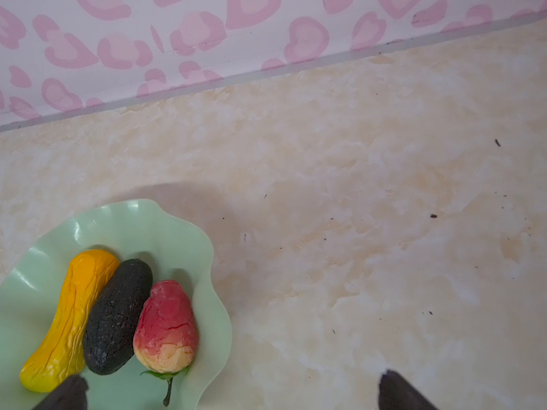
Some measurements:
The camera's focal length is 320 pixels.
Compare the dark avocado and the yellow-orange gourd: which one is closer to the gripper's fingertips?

the dark avocado

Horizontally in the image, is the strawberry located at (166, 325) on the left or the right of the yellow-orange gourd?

right

